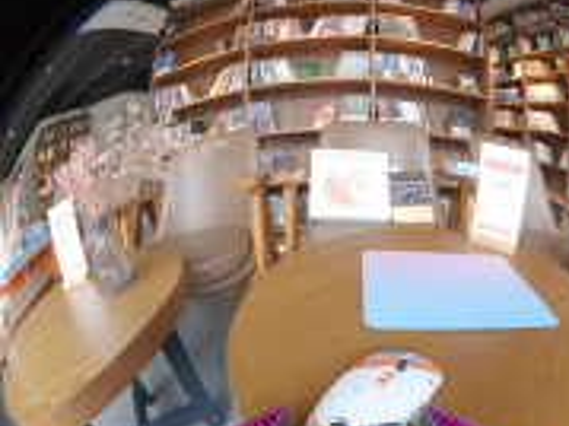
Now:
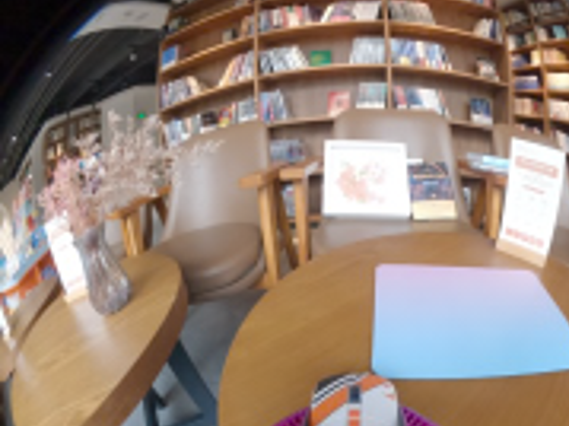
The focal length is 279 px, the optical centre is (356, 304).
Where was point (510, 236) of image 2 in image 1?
[481, 229]
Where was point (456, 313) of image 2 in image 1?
[434, 285]
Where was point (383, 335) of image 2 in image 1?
[371, 299]
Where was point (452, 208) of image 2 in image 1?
[430, 212]
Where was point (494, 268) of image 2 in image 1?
[467, 254]
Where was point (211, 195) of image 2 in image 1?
[202, 199]
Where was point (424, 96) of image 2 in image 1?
[405, 109]
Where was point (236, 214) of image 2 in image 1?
[226, 218]
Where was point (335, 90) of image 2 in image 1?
[320, 103]
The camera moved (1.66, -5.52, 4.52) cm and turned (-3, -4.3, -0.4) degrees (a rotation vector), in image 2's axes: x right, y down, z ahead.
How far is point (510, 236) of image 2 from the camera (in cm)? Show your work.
In image 1: (481, 229)
Lens distortion: too large to triangulate
Depth ≈ 44.2 cm
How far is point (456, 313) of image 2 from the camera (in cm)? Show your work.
In image 1: (434, 285)
Lens distortion: small
Corrected for the turn = (434, 285) rotated by (3, 4.3, 0.4) degrees = (458, 270)
Parallax in y = 270 − 313 = -43 px
Pixels from centre = 270 − 304 = -34 px
Depth = (focal length × move down − pixels from centre × move ahead) / parallax = (279 × (-5.52) − (-34) × 4.52) / (-43) = (-1540.08 − (-153.68)) / (-43) = -1386.4 / (-43) = 32.2 cm
